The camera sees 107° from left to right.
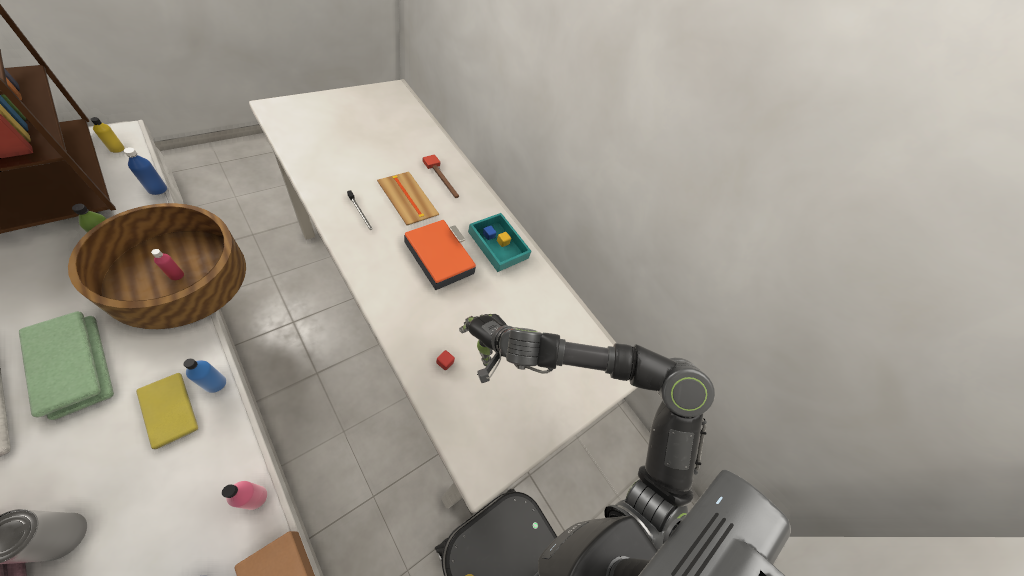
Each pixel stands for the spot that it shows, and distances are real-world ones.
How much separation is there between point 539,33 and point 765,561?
1752 mm

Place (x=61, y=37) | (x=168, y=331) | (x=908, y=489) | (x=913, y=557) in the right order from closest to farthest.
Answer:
(x=913, y=557)
(x=908, y=489)
(x=168, y=331)
(x=61, y=37)

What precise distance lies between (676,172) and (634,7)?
1.725 ft

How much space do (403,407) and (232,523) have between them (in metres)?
0.782

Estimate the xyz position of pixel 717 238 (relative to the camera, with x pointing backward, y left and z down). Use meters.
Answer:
(-1.275, -0.681, -0.164)

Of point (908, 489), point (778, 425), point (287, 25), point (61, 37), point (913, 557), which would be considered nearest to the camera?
point (913, 557)

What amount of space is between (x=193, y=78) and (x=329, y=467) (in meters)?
2.147

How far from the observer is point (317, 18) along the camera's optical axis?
85.47 inches

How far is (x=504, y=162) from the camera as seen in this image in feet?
6.879

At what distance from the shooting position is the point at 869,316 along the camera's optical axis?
1.016 m

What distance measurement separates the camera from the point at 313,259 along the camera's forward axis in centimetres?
207.7

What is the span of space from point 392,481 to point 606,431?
1030 millimetres

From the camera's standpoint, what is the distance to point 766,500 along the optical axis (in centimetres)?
44.0

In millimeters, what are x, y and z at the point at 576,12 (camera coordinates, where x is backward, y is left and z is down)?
(-1376, -231, -986)

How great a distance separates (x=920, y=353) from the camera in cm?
96.0

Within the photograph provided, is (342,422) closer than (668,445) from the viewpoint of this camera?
No

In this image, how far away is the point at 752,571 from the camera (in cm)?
38.1

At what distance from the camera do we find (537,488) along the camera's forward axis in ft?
5.639

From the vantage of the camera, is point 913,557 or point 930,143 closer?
point 930,143

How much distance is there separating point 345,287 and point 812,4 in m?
2.048

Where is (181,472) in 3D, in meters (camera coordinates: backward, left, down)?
(-1.075, 0.924, 0.516)

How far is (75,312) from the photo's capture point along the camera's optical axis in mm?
1184

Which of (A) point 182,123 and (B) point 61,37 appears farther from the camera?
(A) point 182,123
